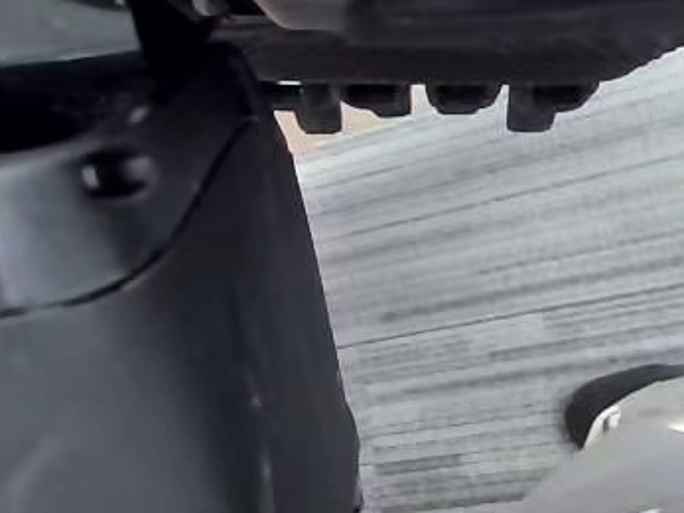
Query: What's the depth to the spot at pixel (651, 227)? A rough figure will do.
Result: 55 cm
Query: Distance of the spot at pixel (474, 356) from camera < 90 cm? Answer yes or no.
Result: Yes
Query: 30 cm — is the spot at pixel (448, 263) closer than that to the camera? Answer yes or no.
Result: No
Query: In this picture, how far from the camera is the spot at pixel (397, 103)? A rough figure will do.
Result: 10 cm
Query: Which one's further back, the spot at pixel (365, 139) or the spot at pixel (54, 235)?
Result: The spot at pixel (365, 139)
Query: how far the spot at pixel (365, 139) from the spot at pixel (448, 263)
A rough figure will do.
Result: 18 cm
